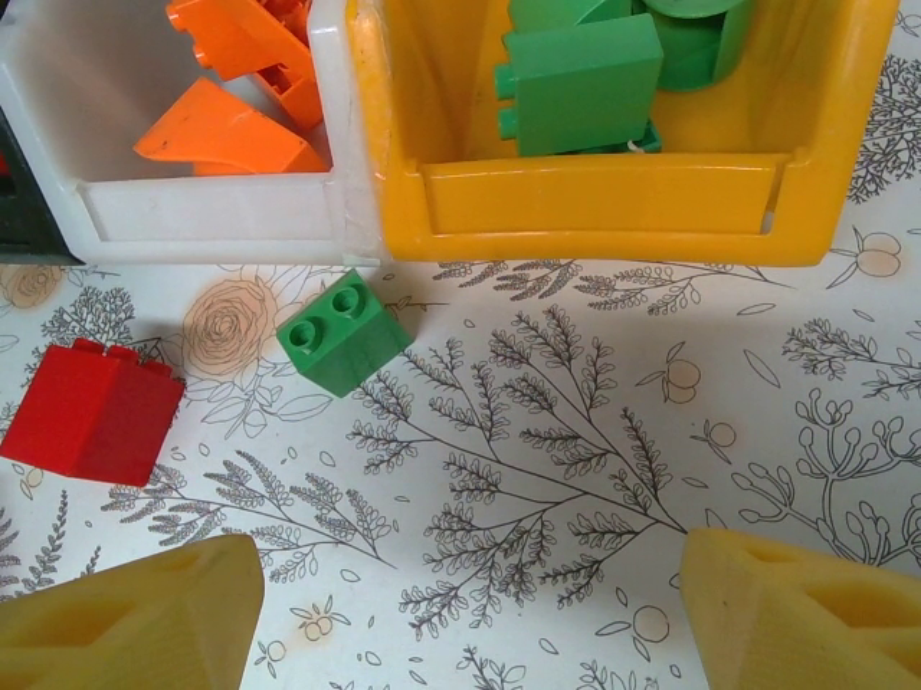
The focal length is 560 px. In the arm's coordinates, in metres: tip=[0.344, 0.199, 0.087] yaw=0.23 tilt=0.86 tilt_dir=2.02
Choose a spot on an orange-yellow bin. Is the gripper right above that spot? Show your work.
Orange-yellow bin: at (746, 186)
Where the gripper would land: (532, 566)
Offset right in the picture: about 0.064 m
Offset up in the picture: about 0.085 m
Picture right, in the arm's axes = (cos(yaw), sin(yaw)) = (cos(0.23), sin(0.23)) = (0.974, 0.228)
Picture up, in the arm's axes = (-sin(yaw), cos(yaw)) = (-0.228, 0.974)
Move = offset right * picture right + offset up * picture up = 0.064 * (0.974, 0.228) + 0.085 * (-0.228, 0.974) = (0.043, 0.097) m
Target = tip + move = (0.344, 0.199) + (0.043, 0.097) = (0.387, 0.296) m
Distance to move = sqrt(0.043^2 + 0.097^2) = 0.106 m
Lined up (within 0.02 m)? 0.106 >= 0.02, so no
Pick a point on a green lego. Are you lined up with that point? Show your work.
Green lego: at (343, 337)
Where the gripper would land: (532, 566)
Offset right in the picture: about -0.048 m
Offset up in the picture: about 0.064 m
Picture right, in the arm's axes = (cos(yaw), sin(yaw)) = (cos(0.23), sin(0.23)) = (0.974, 0.228)
Picture up, in the arm's axes = (-sin(yaw), cos(yaw)) = (-0.228, 0.974)
Move = offset right * picture right + offset up * picture up = -0.048 * (0.974, 0.228) + 0.064 * (-0.228, 0.974) = (-0.061, 0.051) m
Target = tip + move = (0.344, 0.199) + (-0.061, 0.051) = (0.283, 0.250) m
Distance to move = sqrt((-0.061)^2 + 0.051^2) = 0.080 m
Lined up (within 0.02 m)? 0.080 >= 0.02, so no
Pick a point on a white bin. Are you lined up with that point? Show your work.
White bin: at (94, 71)
Where the gripper would land: (532, 566)
Offset right in the picture: about -0.137 m
Offset up in the picture: about 0.165 m
Picture right, in the arm's axes = (cos(yaw), sin(yaw)) = (cos(0.23), sin(0.23)) = (0.974, 0.228)
Picture up, in the arm's axes = (-sin(yaw), cos(yaw)) = (-0.228, 0.974)
Move = offset right * picture right + offset up * picture up = -0.137 * (0.974, 0.228) + 0.165 * (-0.228, 0.974) = (-0.171, 0.129) m
Target = tip + move = (0.344, 0.199) + (-0.171, 0.129) = (0.173, 0.328) m
Distance to move = sqrt((-0.171)^2 + 0.129^2) = 0.214 m
Lined up (within 0.02 m)? 0.214 >= 0.02, so no
